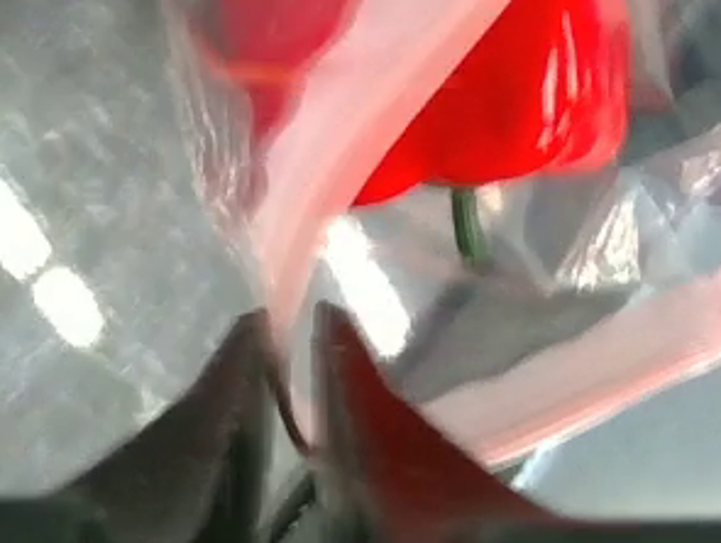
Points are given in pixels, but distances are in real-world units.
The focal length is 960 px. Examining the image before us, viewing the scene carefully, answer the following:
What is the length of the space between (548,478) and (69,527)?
557mm

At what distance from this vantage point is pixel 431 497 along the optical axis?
8.0 cm

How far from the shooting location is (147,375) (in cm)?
34.4

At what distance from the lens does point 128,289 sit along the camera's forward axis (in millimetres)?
331

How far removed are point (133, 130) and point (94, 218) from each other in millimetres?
33

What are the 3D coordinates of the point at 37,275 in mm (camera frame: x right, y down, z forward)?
(-104, 1, 304)

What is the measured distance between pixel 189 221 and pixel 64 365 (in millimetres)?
68

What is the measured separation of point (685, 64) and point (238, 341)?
1.746ft

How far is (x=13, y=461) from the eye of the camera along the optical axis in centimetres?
31.0

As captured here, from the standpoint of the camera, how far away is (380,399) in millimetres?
105

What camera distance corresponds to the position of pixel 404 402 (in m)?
0.105

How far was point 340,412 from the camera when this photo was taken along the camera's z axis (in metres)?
0.102

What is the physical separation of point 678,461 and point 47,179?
536mm

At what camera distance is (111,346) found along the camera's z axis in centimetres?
33.0

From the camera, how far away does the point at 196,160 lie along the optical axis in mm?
343

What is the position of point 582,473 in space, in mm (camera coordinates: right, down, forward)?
(133, 121, 596)

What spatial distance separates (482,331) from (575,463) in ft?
0.473

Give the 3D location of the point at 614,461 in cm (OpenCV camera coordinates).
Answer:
(16.0, 11.9, 62.4)
